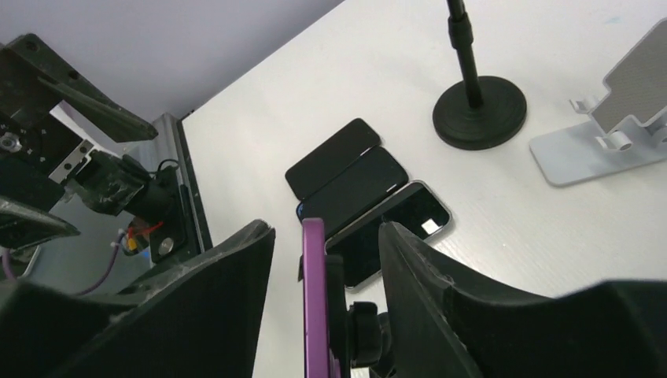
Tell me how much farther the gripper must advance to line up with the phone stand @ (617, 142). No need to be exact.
~15 centimeters
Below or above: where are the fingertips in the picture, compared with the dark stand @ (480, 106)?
below
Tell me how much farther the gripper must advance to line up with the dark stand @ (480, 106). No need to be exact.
~27 centimeters
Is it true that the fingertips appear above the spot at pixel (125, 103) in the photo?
no
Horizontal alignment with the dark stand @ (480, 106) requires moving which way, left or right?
right
